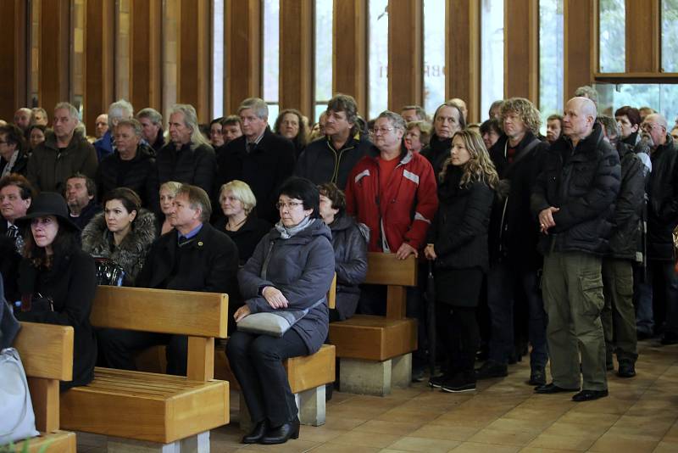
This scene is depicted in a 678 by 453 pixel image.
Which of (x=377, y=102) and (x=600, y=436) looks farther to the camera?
(x=377, y=102)

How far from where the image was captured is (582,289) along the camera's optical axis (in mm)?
12187

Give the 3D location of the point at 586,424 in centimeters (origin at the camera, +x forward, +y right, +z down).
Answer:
(1112, 130, 104)

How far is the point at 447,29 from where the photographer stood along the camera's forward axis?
22667 millimetres

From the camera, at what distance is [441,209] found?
43.5ft

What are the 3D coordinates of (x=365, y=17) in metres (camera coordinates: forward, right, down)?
(23.83, 0.30, -2.36)

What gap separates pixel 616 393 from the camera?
1268 centimetres

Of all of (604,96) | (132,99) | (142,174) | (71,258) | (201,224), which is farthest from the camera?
(132,99)

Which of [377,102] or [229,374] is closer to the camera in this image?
[229,374]

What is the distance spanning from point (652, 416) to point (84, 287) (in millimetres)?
3577

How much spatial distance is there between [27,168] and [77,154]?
60cm

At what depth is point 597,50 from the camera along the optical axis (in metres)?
21.4

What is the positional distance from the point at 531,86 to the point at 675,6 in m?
1.79

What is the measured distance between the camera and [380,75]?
77.9ft

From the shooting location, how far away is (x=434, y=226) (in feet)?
43.7

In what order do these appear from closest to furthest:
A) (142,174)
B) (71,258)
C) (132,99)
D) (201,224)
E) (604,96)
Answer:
(71,258) < (201,224) < (142,174) < (604,96) < (132,99)

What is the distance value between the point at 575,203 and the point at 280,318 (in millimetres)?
2297

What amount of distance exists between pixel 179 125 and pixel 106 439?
5268 millimetres

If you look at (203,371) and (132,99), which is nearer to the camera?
(203,371)

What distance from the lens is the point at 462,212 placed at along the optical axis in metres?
13.0

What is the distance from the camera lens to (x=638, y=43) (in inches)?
835

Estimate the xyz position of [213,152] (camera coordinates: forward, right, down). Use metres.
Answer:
(15.62, -0.93, -0.55)

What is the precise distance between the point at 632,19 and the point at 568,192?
30.5 ft
